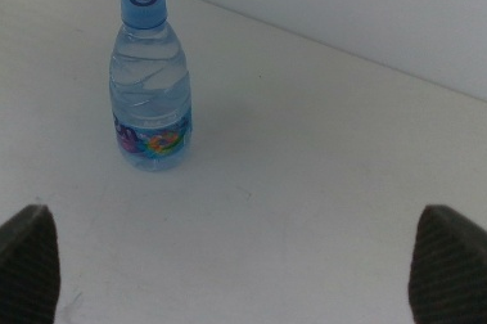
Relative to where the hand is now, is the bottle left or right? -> left
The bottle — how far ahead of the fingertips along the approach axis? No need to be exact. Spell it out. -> thirty centimetres
